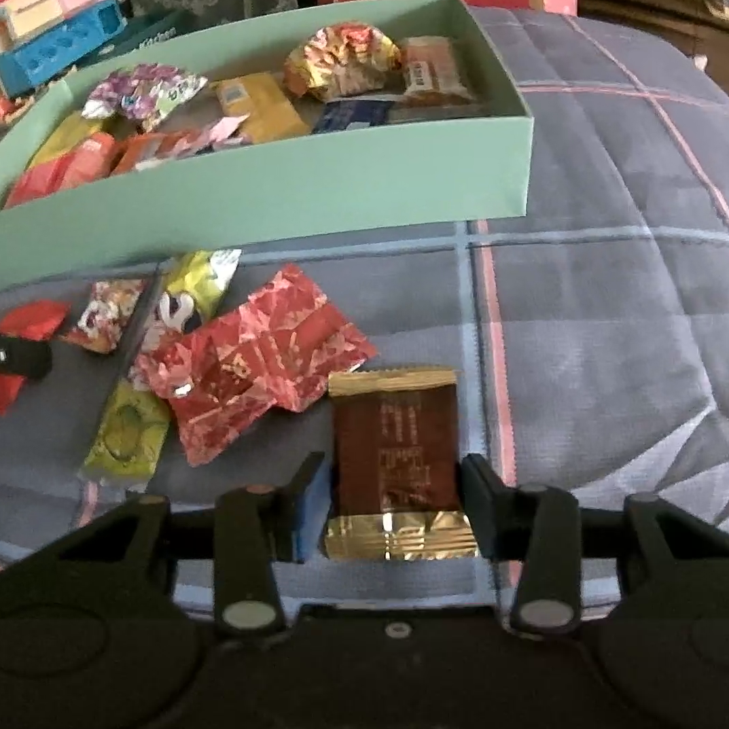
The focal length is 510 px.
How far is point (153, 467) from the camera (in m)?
0.172
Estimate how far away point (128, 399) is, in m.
0.186
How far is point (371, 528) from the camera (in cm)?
13.2
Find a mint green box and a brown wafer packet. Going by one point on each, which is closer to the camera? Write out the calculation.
Mint green box: pixel (442, 170), depth ~ 22.4 cm
Brown wafer packet: pixel (397, 431), depth ~ 14.5 cm
Compare the depths: 14.5 < 22.4
Closer to the camera: brown wafer packet
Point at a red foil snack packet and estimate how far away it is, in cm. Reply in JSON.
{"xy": [276, 351], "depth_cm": 19.3}
